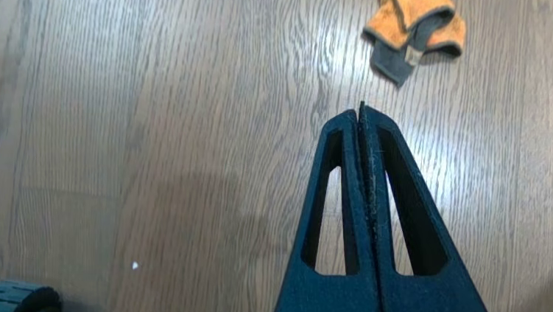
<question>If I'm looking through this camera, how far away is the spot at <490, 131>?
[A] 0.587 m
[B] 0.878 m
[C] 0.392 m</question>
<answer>[A] 0.587 m</answer>
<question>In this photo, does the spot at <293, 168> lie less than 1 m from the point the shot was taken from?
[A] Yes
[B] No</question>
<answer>[A] Yes</answer>
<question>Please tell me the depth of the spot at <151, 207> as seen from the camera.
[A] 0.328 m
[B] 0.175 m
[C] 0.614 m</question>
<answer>[C] 0.614 m</answer>
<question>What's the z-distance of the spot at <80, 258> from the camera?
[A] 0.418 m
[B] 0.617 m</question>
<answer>[B] 0.617 m</answer>
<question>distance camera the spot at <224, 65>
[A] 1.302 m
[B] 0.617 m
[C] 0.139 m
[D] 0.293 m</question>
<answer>[B] 0.617 m</answer>
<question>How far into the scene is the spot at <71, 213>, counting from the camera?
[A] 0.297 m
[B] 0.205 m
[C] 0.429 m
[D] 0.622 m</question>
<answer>[D] 0.622 m</answer>
